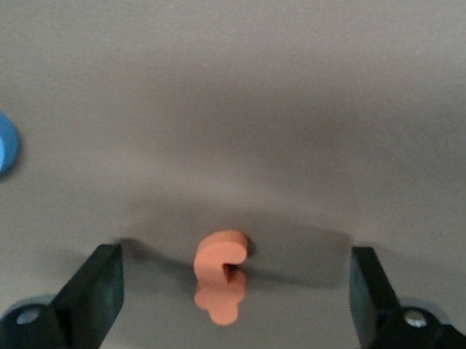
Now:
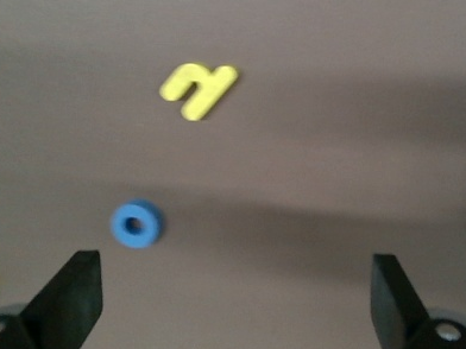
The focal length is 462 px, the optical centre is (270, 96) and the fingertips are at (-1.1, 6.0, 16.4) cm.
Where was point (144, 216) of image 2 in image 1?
out of view
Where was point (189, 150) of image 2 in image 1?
[91, 38]
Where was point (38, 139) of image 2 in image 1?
out of view
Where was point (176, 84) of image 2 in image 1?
out of view
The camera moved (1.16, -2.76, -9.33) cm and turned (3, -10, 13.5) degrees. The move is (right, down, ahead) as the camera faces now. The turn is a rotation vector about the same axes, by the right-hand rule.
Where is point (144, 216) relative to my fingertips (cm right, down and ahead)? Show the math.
Match in image 1: out of view, so can't triangulate
Estimated depth ~ 24.1 cm
Right of the camera = (x - centre x) * depth / focal length = (144 - 270) * 24.1 / 462 = -6.6 cm
Down from the camera = (y - centre y) * depth / focal length = (216 - 96) * 24.1 / 462 = 6.3 cm
From the fingertips = (right, down, depth) - fingertips = (-6.6, 6.3, 24.1) - (-1.1, 6.0, 16.4) = (-5.5, 0.3, 7.7) cm
If I closed now, would that point be between the fingertips? no
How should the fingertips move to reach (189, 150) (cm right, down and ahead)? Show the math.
Match in image 1: (91, 38)
Lens distortion: small
Corrected for the turn = (91, 38) rotated by (-3, 10, -13.5) degrees = (173, 96)
Shift in y = 96 - 150 = -54 px
Pixels from centre = 96 - 96 = 0 px
Depth = (focal length * move down - pixels from centre * move ahead) / shift = (462 * (-2.76) - 0 * (-9.33)) / (-54) = (-1275.12 - 0) / (-54) = -1275.12 / (-54) = 23.6 cm
Right of the camera = (x - centre x) * depth / focal length = (189 - 270) * 23.6 / 462 = -4.1 cm
Down from the camera = (y - centre y) * depth / focal length = (150 - 96) * 23.6 / 462 = 2.8 cm
From the fingertips = (right, down, depth) - fingertips = (-4.1, 2.8, 23.6) - (-1.1, 6.0, 16.4) = (-3.0, -3.2, 7.2) cm
If I closed now, would that point be between the fingertips? no
